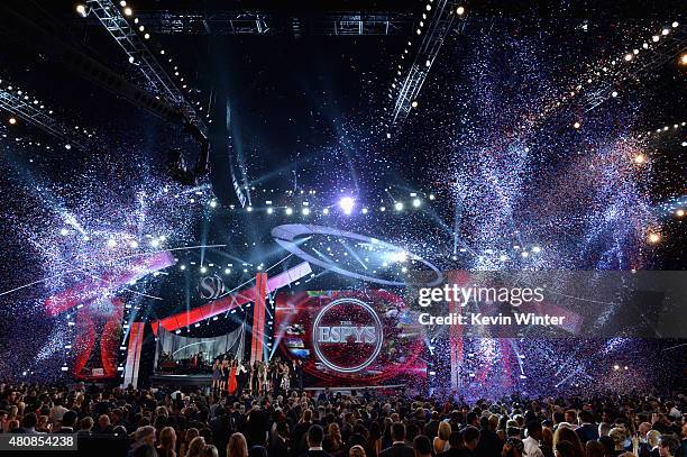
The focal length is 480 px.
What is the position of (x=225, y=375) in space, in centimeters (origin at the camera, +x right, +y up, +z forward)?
(-446, -554, 1825)

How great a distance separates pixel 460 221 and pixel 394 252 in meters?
2.85

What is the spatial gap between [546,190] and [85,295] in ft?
60.3

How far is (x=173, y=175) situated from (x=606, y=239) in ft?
59.3

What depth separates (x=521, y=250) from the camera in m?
20.0

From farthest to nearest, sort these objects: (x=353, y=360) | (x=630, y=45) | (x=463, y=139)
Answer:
(x=353, y=360) → (x=463, y=139) → (x=630, y=45)

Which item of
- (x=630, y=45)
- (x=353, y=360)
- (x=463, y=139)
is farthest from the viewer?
(x=353, y=360)

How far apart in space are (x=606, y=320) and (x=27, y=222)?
22.7 meters

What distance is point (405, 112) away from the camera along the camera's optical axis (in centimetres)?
1338

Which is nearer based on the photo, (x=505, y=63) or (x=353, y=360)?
(x=505, y=63)

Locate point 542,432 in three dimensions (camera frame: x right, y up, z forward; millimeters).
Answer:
(2297, -2355, 5582)

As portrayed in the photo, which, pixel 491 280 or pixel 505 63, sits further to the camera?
pixel 491 280

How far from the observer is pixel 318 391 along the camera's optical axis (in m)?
18.3

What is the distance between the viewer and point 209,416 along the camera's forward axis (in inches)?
326

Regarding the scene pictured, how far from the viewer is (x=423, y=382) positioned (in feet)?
60.0

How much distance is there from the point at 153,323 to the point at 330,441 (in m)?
17.2

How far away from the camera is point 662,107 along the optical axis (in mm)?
13094

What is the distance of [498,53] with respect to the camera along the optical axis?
11.0 m

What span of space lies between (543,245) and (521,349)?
441 centimetres

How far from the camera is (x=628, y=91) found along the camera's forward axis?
1201 centimetres

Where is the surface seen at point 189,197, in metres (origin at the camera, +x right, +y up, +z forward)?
(-5.65, 1.15, 17.73)

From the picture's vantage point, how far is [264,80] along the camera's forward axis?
13.2 metres

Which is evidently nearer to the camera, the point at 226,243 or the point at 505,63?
the point at 505,63
